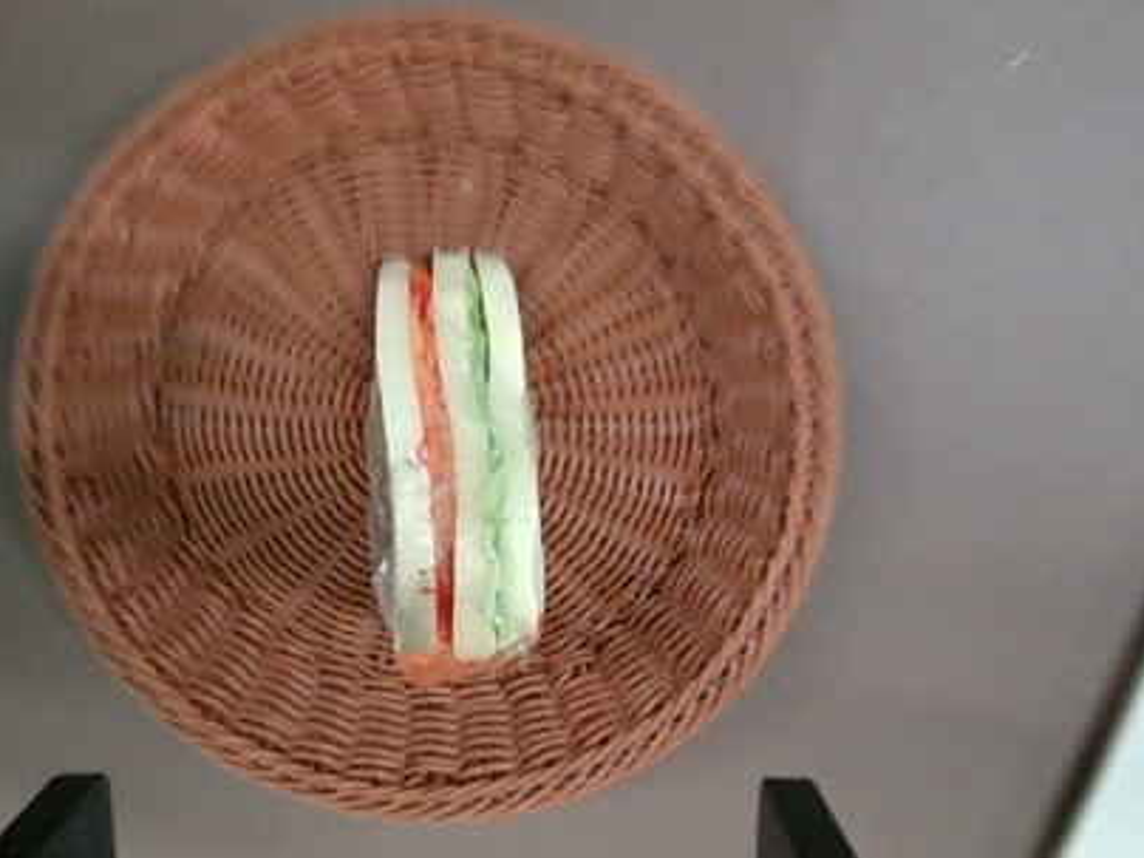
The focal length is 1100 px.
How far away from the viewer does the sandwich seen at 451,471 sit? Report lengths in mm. 352 mm
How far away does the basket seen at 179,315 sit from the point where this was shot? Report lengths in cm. 42.7 cm
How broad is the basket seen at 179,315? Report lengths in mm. 293 mm
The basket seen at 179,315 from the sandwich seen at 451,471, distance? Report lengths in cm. 14.6 cm
